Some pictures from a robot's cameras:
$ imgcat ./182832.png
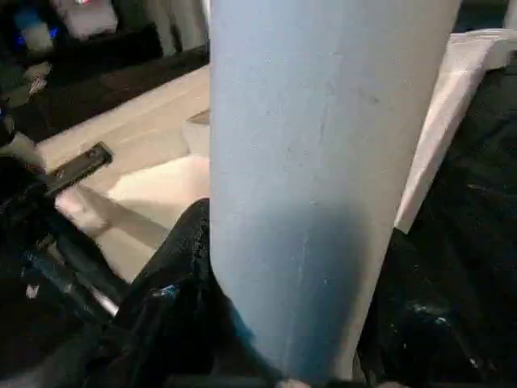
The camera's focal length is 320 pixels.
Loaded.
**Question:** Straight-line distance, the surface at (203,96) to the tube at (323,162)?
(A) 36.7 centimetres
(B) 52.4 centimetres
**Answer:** A

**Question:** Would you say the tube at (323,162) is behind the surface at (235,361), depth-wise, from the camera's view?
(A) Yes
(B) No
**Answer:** B

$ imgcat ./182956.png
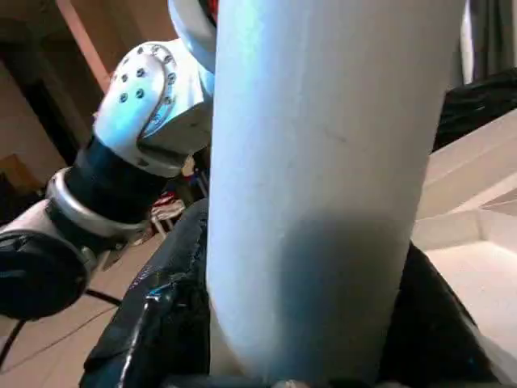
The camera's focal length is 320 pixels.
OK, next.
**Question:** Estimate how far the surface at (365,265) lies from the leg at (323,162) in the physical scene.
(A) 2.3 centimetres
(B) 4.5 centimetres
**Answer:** A

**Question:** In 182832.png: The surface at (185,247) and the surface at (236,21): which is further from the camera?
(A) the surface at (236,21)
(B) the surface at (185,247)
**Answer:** B

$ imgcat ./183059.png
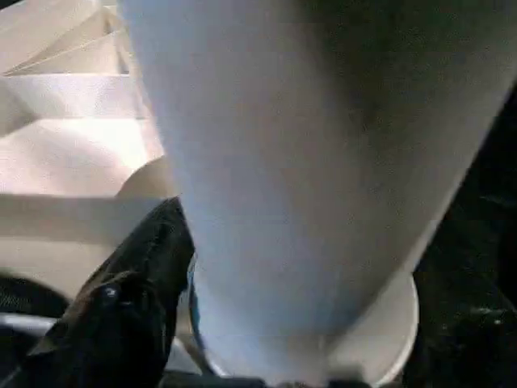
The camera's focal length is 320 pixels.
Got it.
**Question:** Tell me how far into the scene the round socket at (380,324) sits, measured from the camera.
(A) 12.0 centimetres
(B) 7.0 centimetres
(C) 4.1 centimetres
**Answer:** B

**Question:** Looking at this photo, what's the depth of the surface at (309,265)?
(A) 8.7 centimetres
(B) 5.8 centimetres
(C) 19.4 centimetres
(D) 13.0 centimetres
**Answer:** B

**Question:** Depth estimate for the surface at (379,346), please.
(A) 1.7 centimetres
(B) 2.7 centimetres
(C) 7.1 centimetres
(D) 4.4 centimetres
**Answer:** C

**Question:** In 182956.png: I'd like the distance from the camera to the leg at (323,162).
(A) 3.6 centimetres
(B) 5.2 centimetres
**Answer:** B

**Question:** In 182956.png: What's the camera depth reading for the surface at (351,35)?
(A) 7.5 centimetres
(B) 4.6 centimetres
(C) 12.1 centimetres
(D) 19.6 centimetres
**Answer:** B

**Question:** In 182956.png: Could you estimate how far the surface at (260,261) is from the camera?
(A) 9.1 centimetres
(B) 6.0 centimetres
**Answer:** B

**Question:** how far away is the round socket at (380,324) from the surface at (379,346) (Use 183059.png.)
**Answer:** 0.5 centimetres

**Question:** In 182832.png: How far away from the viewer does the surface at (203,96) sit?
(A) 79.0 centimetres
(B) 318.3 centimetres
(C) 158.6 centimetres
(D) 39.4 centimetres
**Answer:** D

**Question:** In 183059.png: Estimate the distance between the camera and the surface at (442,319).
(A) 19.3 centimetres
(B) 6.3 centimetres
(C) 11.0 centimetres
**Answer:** B

